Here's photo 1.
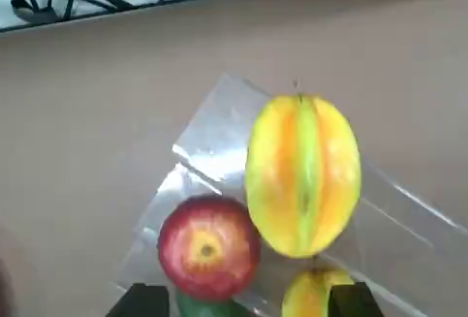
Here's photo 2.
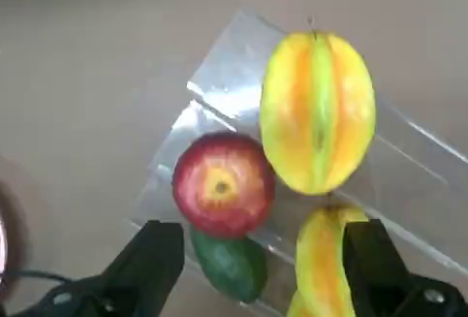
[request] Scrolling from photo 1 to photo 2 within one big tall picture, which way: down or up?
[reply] Down.
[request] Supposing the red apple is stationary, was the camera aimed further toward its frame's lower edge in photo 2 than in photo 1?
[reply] Yes.
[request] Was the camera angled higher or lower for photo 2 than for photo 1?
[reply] Lower.
